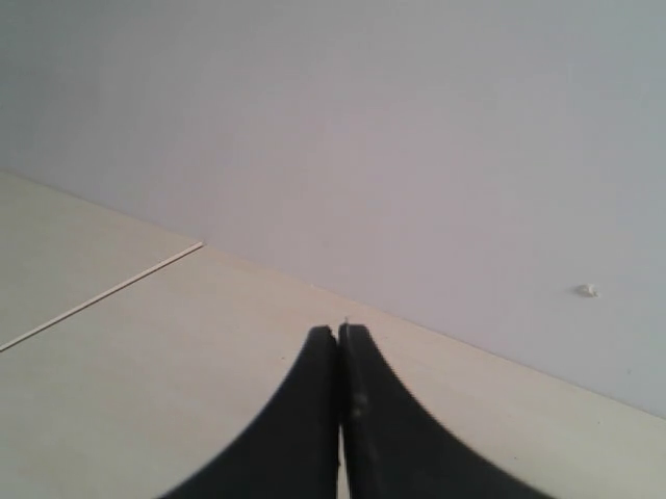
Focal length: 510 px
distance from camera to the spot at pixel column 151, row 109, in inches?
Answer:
~28.7in
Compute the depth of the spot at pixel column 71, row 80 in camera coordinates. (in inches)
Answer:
~29.7in
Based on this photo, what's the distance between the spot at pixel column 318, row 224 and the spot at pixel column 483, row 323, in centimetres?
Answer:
~25.6cm
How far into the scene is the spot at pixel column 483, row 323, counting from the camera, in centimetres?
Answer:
~67.8cm
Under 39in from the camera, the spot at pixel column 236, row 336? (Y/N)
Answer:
Y
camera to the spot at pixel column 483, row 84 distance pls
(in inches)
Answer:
~22.6in
